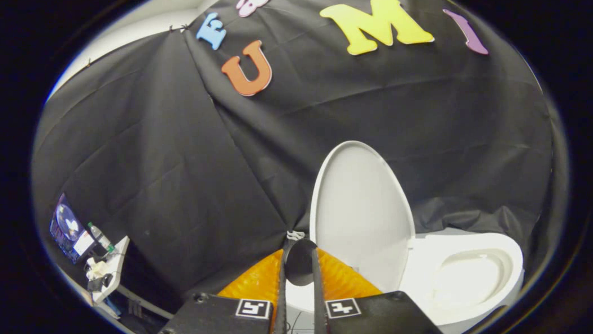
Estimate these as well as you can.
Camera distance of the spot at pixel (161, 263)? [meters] 0.714
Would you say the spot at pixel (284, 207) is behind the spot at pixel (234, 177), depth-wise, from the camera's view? yes
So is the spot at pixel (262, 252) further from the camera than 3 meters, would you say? no
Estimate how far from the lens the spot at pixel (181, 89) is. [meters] 0.769
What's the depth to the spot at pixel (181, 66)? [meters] 0.723
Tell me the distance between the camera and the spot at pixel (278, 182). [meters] 1.289
